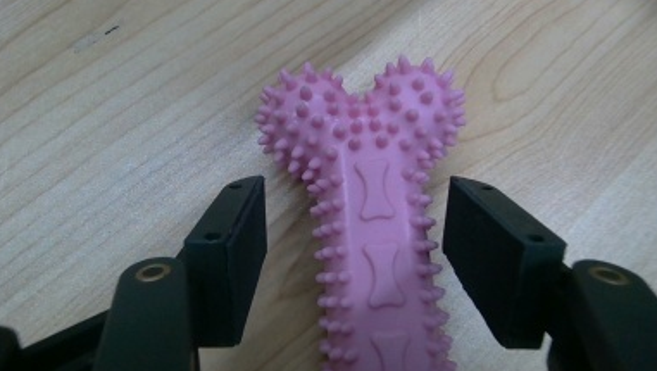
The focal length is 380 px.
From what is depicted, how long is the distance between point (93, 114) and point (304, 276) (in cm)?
8.8

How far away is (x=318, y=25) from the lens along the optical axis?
13.3cm

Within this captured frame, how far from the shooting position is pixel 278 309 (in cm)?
11.4

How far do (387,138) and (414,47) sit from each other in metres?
0.06

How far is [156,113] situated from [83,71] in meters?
0.03

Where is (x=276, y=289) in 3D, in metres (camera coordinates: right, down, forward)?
(-0.016, 0.032, 0.115)

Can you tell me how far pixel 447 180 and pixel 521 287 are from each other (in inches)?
2.31

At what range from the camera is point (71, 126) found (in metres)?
0.12

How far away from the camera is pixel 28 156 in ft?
0.39

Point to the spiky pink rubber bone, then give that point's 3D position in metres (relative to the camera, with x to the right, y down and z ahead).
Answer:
[375, 226], at (0.010, 0.009, 0.079)

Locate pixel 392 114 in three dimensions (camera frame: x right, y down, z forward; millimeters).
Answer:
(16, -18, 96)

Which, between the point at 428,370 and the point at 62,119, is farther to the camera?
the point at 62,119

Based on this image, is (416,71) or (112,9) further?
(112,9)

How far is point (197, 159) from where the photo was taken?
12.2 cm

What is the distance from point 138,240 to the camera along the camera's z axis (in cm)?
11.6

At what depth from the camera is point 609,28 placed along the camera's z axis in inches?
5.43

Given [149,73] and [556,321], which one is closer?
[556,321]

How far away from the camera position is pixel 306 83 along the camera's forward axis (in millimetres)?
86
